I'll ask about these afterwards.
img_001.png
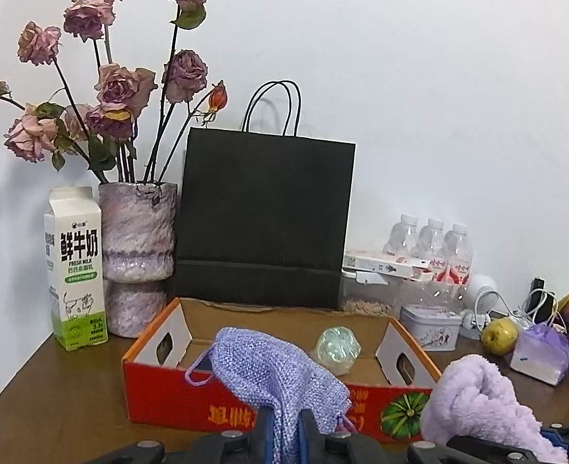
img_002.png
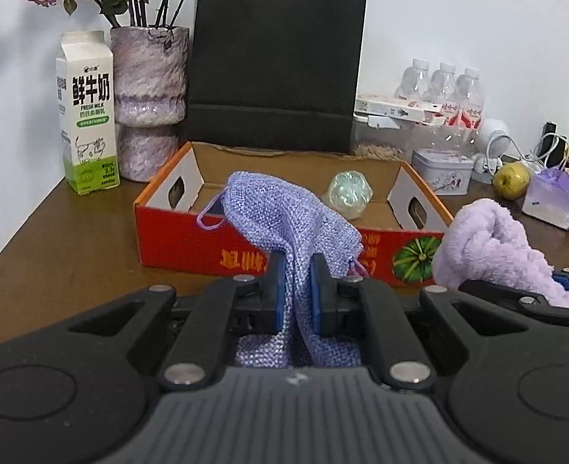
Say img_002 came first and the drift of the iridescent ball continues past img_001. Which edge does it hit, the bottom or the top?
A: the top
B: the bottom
B
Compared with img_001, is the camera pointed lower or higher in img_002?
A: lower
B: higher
A
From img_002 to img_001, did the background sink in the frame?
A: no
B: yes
B
